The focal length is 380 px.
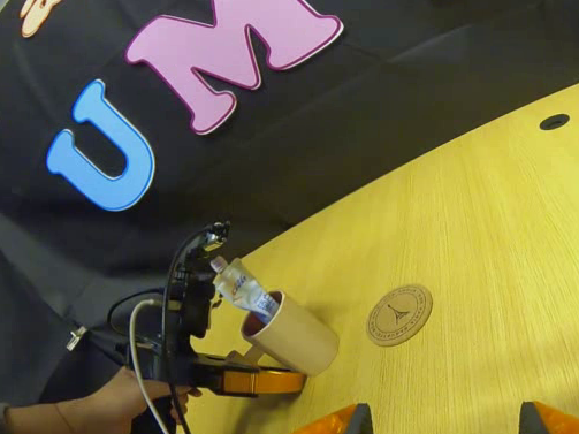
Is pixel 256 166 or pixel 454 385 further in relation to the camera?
pixel 256 166

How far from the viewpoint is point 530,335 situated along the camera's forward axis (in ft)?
0.751

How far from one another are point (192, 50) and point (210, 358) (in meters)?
0.578

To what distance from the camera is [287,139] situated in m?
0.721

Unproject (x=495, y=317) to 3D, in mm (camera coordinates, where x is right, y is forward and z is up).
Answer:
(175, 273, -100)

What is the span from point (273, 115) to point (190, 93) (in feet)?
0.589

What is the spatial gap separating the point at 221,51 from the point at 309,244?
0.452m

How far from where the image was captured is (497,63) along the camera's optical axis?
0.525 meters

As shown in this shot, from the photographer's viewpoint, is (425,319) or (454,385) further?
(425,319)

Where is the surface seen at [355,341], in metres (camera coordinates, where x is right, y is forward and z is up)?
(0.068, 0.397, -0.160)

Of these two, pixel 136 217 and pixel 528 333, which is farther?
pixel 136 217

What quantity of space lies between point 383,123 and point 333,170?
15.5cm

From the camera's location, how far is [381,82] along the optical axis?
60.6cm

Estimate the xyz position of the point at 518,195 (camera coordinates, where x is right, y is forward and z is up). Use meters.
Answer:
(0.270, 0.381, 0.035)

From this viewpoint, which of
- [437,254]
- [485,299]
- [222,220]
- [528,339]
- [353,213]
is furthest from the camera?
[222,220]

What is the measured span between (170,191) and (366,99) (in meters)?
0.496

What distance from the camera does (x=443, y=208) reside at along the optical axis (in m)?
0.479

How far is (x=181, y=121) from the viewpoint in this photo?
0.721m

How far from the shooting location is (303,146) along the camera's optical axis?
0.726 metres

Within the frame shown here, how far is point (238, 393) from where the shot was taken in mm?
335

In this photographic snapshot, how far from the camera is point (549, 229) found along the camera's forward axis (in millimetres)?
299

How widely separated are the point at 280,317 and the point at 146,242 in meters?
0.700

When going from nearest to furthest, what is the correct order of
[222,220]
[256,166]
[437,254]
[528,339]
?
1. [528,339]
2. [437,254]
3. [256,166]
4. [222,220]
